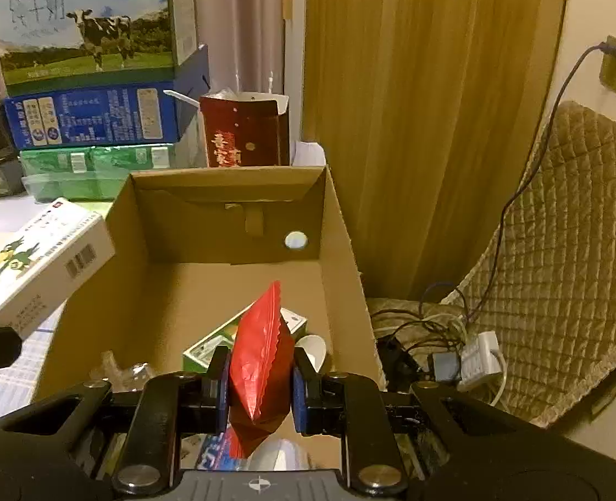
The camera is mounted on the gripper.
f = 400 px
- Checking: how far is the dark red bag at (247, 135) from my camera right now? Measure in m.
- It's about 0.491 m away.
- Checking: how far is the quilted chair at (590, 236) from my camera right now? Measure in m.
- It's about 0.538 m away.
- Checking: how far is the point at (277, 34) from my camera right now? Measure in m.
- It's about 1.304 m away.
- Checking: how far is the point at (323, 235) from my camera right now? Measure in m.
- It's about 0.463 m away.
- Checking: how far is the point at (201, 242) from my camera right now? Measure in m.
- It's about 0.464 m away.
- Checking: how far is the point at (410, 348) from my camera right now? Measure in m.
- It's about 0.777 m away.
